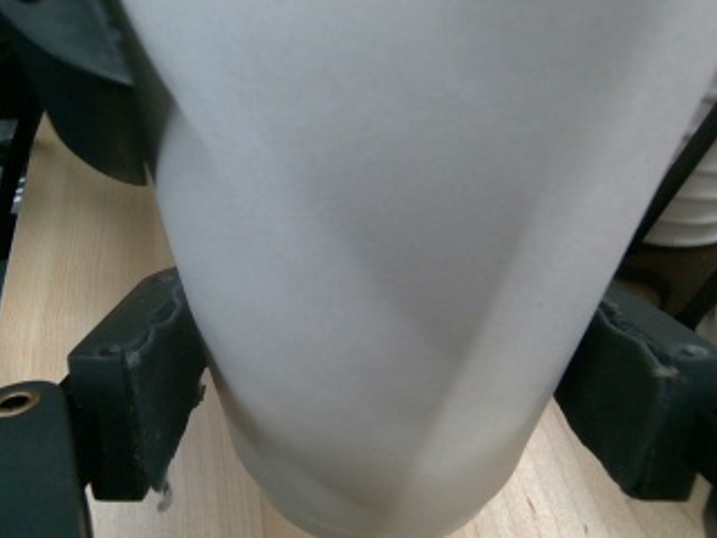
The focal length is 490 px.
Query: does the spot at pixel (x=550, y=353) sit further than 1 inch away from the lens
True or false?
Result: true
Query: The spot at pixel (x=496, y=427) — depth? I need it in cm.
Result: ~7.3 centimeters
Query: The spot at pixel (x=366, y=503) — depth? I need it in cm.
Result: ~8.0 centimeters
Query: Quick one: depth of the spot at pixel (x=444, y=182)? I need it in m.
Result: ~0.044 meters
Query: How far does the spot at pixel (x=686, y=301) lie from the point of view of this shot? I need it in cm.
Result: ~19.5 centimeters
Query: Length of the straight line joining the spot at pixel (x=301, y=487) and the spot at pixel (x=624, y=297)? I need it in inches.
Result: ~2.5 inches
